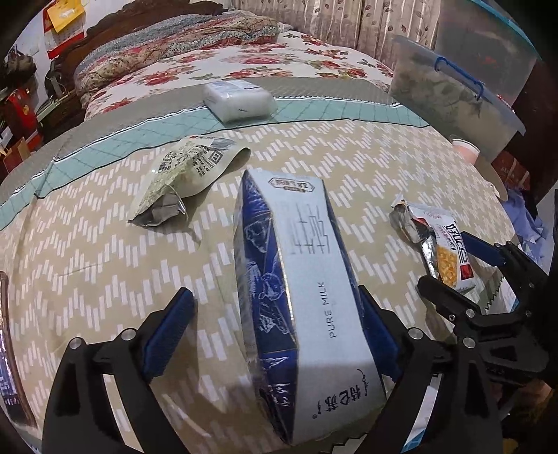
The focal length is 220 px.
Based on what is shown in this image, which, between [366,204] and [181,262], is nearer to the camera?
[181,262]

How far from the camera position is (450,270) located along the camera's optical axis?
4.91 inches

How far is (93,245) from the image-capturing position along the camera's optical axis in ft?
0.411

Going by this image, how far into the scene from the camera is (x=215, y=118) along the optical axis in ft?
0.766

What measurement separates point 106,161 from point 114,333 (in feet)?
0.631

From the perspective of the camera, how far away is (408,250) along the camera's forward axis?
0.494 feet

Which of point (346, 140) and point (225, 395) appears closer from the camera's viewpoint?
point (225, 395)

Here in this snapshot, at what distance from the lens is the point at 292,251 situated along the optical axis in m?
0.086

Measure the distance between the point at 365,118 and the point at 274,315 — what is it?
0.327 meters

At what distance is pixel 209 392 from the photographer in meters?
0.090

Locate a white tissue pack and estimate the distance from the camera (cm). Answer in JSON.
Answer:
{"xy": [239, 99], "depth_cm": 20.6}

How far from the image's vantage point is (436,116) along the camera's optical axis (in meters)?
0.416

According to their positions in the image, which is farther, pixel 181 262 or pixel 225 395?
pixel 181 262

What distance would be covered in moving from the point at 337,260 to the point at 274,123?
206 mm

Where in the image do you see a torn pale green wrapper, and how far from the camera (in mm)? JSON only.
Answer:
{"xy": [181, 178], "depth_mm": 137}

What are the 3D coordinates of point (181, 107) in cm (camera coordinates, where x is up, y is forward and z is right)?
(19.0, 25.7, -13.7)

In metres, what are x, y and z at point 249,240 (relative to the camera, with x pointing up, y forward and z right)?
(-0.002, 0.089, -0.010)

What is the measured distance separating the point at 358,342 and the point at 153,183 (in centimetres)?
17.5

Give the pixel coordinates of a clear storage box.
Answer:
(453, 91)

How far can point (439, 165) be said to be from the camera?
0.782 ft
